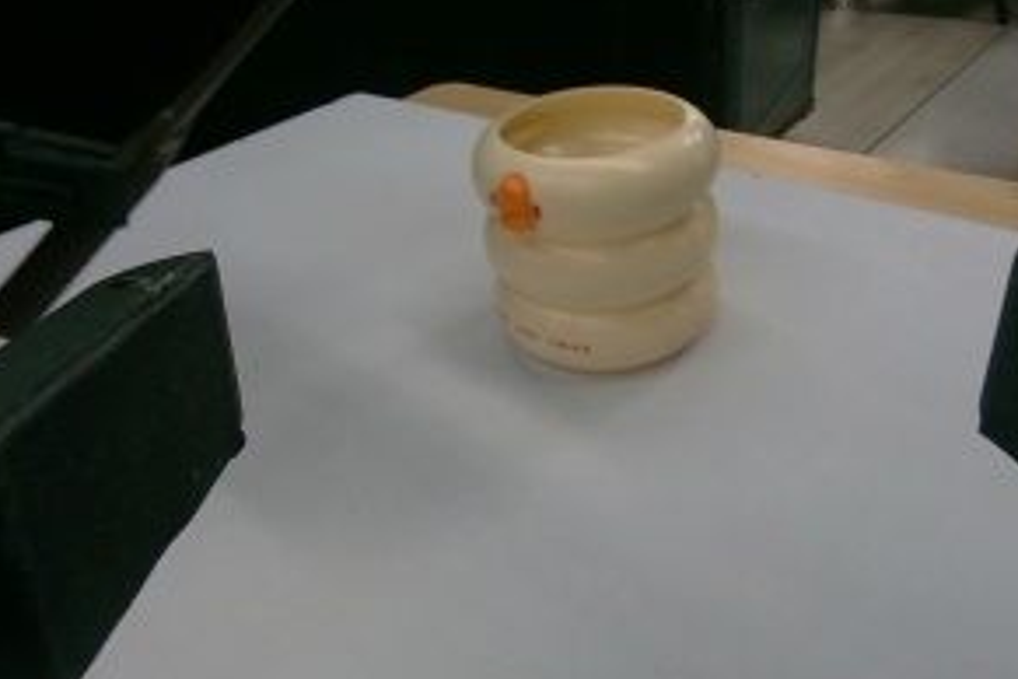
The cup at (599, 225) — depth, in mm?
Maybe 288 mm.

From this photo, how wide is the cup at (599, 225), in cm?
Close to 9.5 cm.

